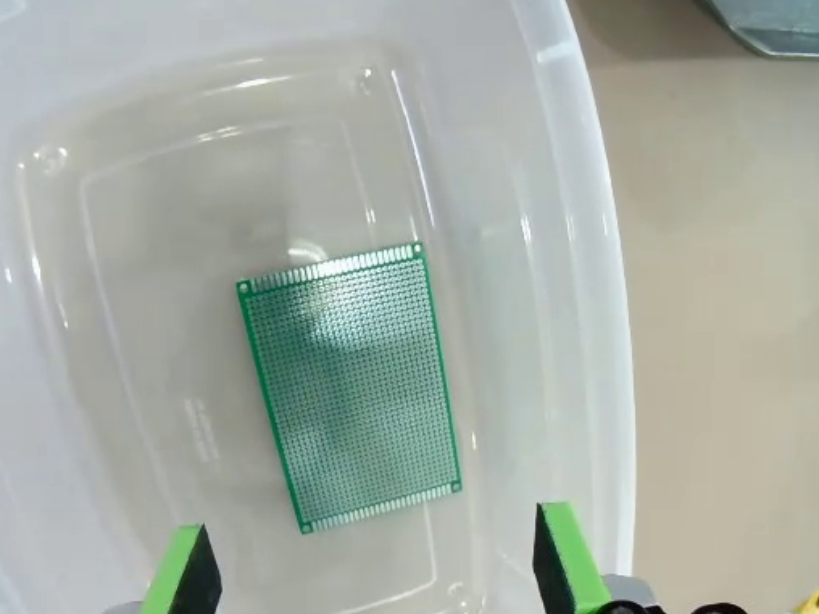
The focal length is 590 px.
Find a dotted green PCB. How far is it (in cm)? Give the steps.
Position in the image: (350, 387)
Edge pixels: (267, 409), (442, 365)
Span in the image = √((442 − 267)² + (409 − 365)²) = 180 px
Physical span ≈ 8.0 cm
Depth = focal length × physical span ÷ span in the image = 590 × 8.0 ÷ 180 = 26.2 cm
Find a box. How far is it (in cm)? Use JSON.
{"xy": [595, 290], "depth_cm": 16.1}
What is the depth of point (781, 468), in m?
0.331
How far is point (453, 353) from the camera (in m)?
0.261
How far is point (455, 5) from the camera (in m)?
0.162
